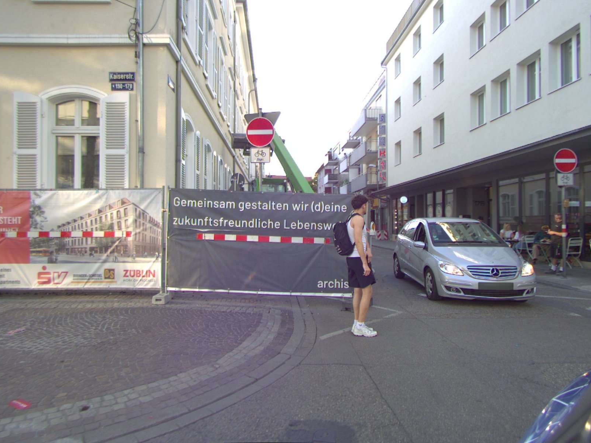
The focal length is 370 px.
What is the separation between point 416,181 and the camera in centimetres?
2118

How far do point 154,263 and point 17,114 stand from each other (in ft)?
13.3

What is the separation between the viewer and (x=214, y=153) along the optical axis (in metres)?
12.7

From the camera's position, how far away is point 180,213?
6.44 m

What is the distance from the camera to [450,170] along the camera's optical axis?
1707 cm

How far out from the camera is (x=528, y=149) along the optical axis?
39.4ft

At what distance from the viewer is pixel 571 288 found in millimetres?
8401

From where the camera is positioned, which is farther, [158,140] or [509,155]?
[509,155]

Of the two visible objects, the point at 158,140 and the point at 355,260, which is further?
the point at 158,140

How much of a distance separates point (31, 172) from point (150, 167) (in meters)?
2.34

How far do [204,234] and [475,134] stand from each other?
15368 millimetres

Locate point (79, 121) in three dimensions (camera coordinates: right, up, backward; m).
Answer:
(-4.42, 1.97, -7.18)

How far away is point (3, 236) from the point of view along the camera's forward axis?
6302 mm

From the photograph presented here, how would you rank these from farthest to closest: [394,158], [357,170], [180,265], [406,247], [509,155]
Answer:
[357,170] → [394,158] → [509,155] → [406,247] → [180,265]

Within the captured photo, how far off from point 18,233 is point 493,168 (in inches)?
664

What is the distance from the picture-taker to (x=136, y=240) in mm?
6465

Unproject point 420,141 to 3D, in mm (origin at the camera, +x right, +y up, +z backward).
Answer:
(8170, 5059, -24622)

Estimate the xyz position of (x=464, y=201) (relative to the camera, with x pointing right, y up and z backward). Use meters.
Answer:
(8.63, 0.99, -19.43)

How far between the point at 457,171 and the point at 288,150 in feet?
28.8

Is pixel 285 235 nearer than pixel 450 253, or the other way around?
pixel 285 235

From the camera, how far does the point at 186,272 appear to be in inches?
255

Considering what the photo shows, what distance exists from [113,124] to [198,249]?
303 centimetres

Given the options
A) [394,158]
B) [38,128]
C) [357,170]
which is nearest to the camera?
[38,128]
